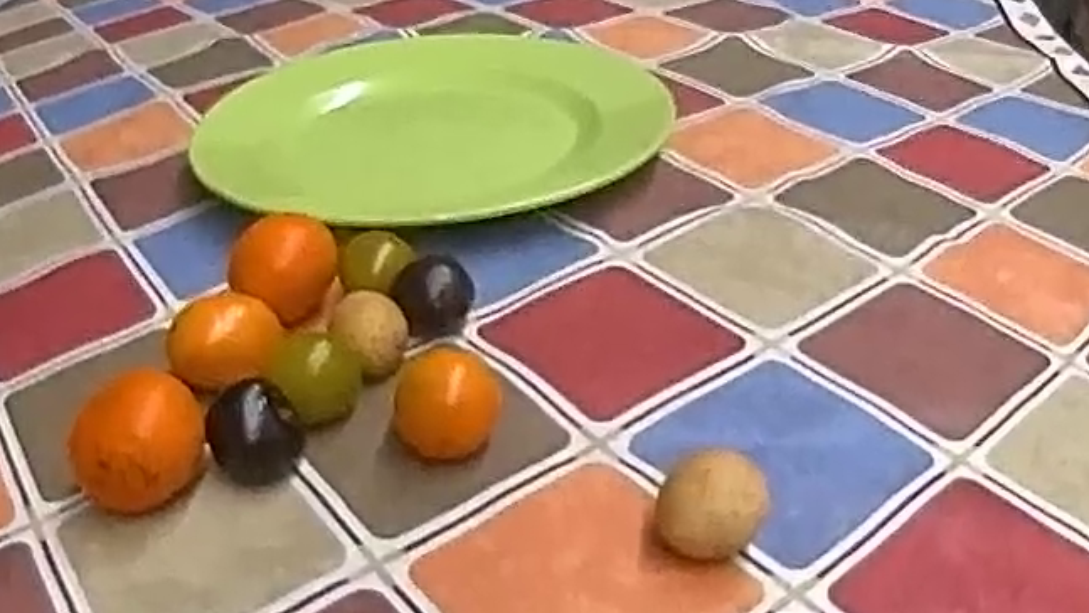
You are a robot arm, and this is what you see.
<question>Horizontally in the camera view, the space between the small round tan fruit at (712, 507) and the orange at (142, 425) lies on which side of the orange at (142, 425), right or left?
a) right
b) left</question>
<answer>a)</answer>
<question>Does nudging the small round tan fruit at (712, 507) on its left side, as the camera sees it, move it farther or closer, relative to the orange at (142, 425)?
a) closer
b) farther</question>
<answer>b)</answer>
